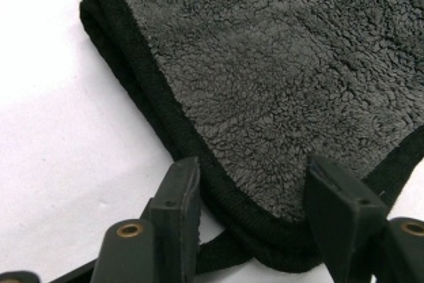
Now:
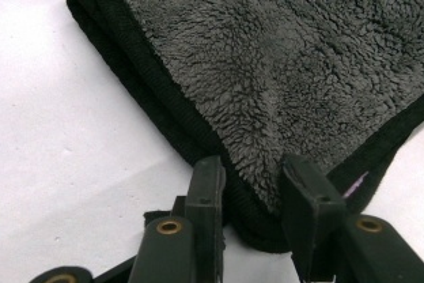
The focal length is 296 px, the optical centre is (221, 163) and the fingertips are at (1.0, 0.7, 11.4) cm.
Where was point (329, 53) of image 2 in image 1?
[343, 71]
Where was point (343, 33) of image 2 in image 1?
[356, 49]
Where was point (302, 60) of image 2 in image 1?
[318, 78]
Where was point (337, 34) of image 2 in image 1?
[351, 51]
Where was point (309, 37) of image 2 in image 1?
[323, 54]
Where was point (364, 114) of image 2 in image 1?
[384, 130]
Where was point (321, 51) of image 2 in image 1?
[335, 69]
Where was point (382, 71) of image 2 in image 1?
[397, 87]
